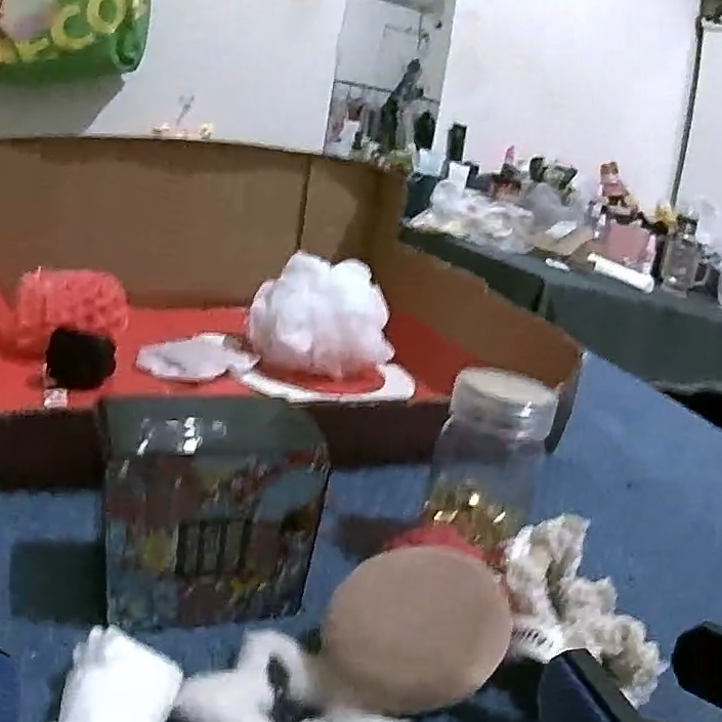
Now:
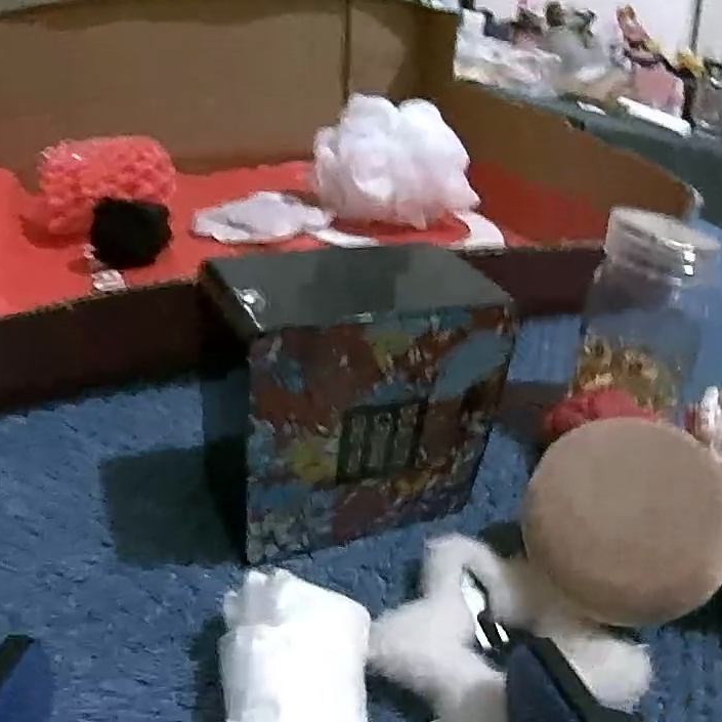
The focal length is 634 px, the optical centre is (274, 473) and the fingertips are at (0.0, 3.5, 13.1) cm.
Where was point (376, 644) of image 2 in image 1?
[182, 696]
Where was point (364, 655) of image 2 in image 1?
[170, 702]
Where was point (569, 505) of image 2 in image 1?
[357, 614]
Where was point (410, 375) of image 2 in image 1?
[233, 498]
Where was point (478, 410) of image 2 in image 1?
[299, 531]
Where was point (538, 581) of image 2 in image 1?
[329, 671]
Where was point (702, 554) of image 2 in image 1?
[459, 661]
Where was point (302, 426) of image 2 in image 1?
[147, 528]
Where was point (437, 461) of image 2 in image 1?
[265, 569]
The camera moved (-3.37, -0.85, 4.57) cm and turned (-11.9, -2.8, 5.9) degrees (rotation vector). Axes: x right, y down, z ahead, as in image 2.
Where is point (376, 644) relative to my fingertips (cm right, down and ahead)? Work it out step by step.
Same point in image 1: (182, 696)
Lens distortion: small
Corrected for the turn = (182, 696) rotated by (11.9, 2.8, -5.9) degrees = (233, 562)
Parallax in x = 233 - 376 = -143 px
Pixels from centre = 233 - 274 = -41 px
Depth = (focal length · move right - pixels from centre · move ahead) / parallax = (634 · (-3.37) - (-41) · 4.57) / (-143) = (-2136.58 - (-187.37)) / (-143) = -1949.21 / (-143) = 13.6 cm
Right of the camera ≈ 2.3 cm
Down from the camera ≈ 3.8 cm
From the fingertips = (right, down, depth) - fingertips = (2.3, 3.8, 13.6) - (0.0, 3.5, 13.1) = (2.3, 0.3, 0.5) cm
Between the fingers? maybe
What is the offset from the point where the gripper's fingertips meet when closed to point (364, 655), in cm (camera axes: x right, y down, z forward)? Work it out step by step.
Same point in image 1: (170, 702)
Lens distortion: small
Corrected for the turn = (170, 702) rotated by (11.9, 2.8, -5.9) degrees = (222, 568)
Parallax in x = 222 - 364 = -142 px
Pixels from centre = 222 - 274 = -52 px
Depth = (focal length · move right - pixels from centre · move ahead) / parallax = (634 · (-3.37) - (-52) · 4.57) / (-142) = (-2136.58 - (-237.64)) / (-142) = -1898.94 / (-142) = 13.4 cm
Right of the camera ≈ 2.0 cm
Down from the camera ≈ 4.0 cm
From the fingertips = (right, down, depth) - fingertips = (2.0, 4.0, 13.4) - (0.0, 3.5, 13.1) = (2.0, 0.5, 0.3) cm
Between the fingers? yes
